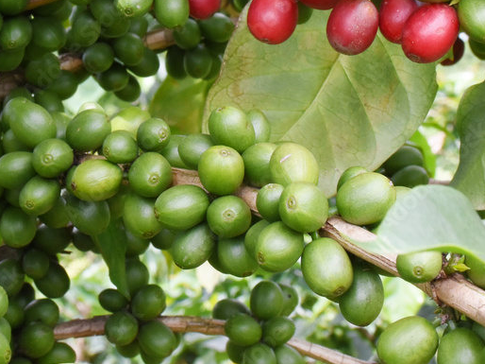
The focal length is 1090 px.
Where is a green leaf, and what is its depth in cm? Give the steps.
Location: (327, 95)
Endpoints: (222, 69), (424, 118)
Size in the image = √((424 - 222)² + (118 - 69)²) = 208 px
Real size ≈ 6.0 cm
Depth = focal length · real size / size in the image = 1090 · 6.0 / 208 = 31.4 cm
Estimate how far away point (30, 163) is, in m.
0.287
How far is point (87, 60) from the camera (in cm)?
34.9
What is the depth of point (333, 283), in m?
0.229
